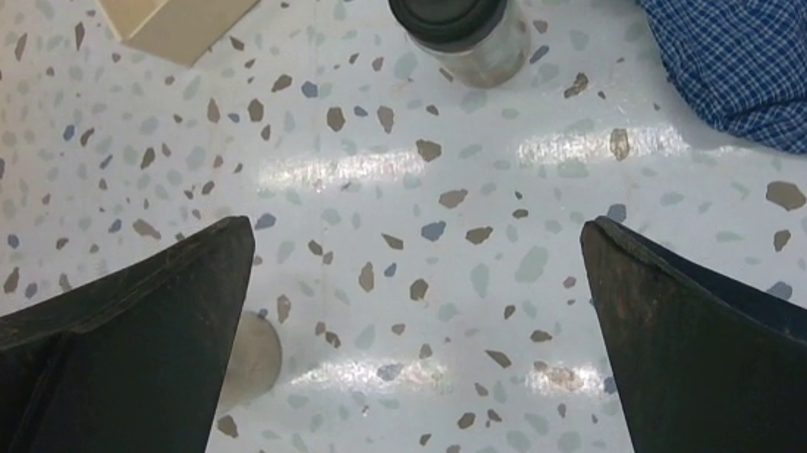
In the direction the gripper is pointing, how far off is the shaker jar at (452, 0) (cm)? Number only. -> 17.4
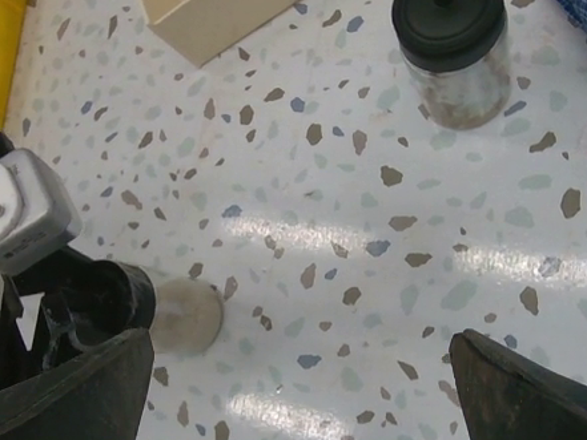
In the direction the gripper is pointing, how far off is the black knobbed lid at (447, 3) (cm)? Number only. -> 22.0
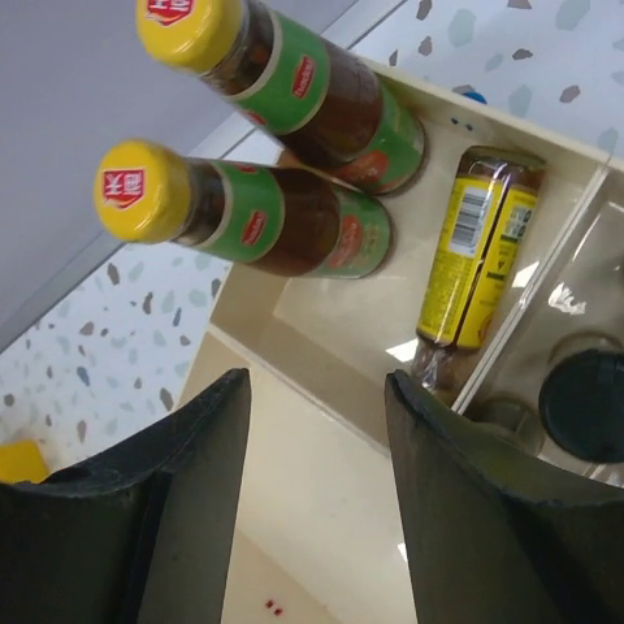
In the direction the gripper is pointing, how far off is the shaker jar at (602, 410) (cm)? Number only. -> 0.9
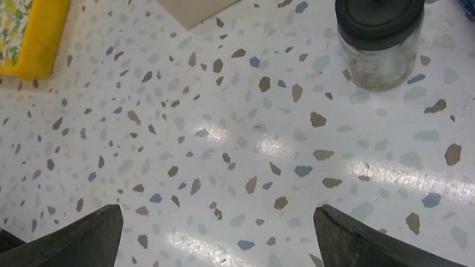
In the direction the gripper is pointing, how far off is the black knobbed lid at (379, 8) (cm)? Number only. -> 16.7
